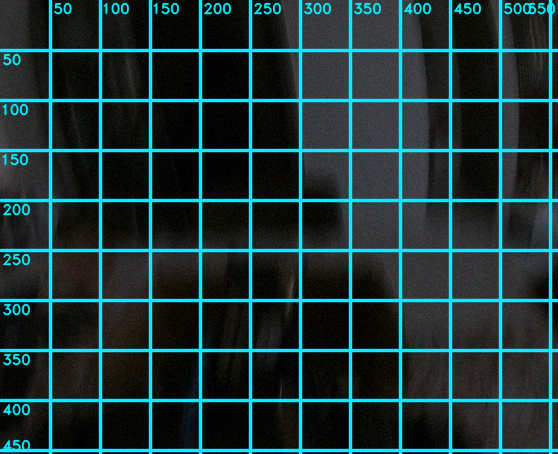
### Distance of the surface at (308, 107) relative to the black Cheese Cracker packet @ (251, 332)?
roughly 1.28 meters

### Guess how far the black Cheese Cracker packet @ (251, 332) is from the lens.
roughly 0.12 meters

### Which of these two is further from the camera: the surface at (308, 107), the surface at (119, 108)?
the surface at (119, 108)

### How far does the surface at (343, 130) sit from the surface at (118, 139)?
roughly 1.25 meters

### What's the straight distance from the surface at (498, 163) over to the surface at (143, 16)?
roughly 2.87 meters

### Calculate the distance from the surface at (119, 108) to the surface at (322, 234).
roughly 1.45 meters

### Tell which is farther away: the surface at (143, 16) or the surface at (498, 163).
the surface at (498, 163)

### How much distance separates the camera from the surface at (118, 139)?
roughly 1.55 meters

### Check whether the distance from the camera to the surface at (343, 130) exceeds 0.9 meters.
yes

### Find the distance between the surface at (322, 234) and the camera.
roughly 0.69 meters

